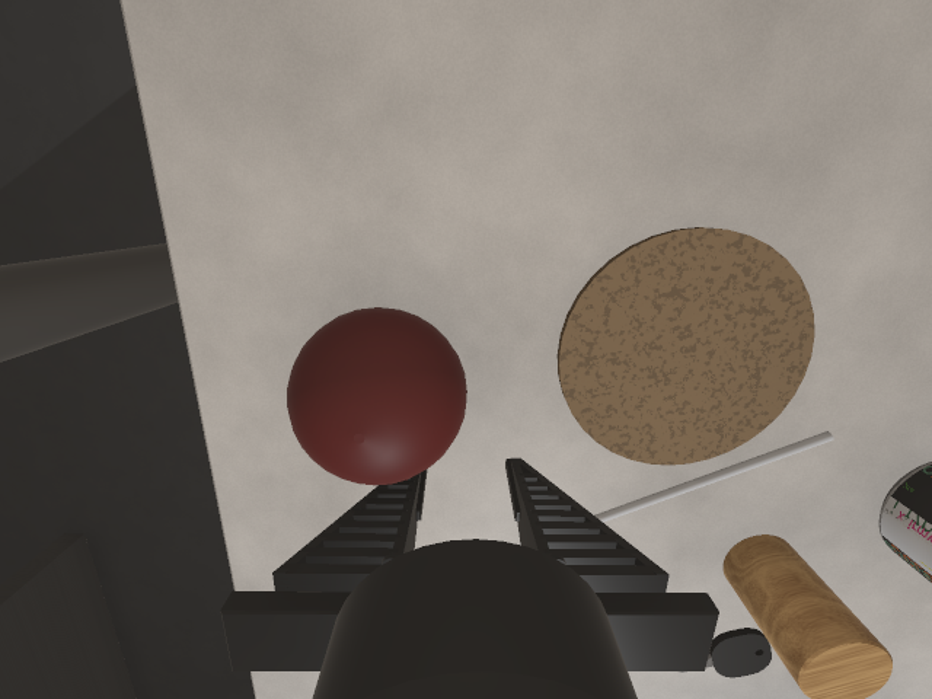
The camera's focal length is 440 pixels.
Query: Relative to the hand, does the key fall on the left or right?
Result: It's right for the key.
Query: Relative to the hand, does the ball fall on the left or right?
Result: It's left for the ball.
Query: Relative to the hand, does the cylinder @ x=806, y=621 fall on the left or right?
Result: It's right for the cylinder @ x=806, y=621.
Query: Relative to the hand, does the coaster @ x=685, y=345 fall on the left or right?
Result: It's right for the coaster.
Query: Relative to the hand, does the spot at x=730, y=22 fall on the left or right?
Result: It's right for the spot at x=730, y=22.
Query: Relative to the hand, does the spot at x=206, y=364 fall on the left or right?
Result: It's left for the spot at x=206, y=364.
